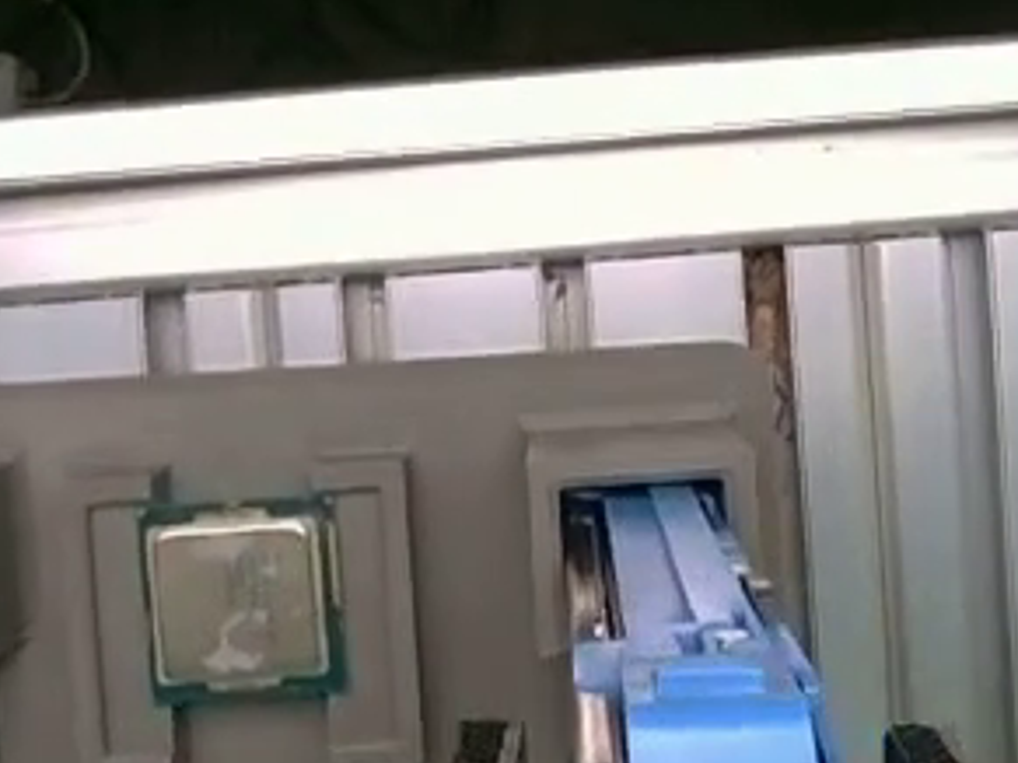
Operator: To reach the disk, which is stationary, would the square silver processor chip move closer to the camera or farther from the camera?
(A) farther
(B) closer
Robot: (B)
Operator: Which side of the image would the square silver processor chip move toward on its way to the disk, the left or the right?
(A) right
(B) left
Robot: (A)
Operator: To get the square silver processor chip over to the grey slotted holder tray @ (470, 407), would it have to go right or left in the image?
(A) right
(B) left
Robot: (A)
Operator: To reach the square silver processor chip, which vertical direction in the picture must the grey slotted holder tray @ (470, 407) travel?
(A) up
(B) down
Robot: (B)
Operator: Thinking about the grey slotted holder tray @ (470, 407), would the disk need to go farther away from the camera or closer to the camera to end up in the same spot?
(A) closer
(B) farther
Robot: (B)
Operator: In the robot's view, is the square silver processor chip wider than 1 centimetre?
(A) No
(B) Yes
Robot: (B)
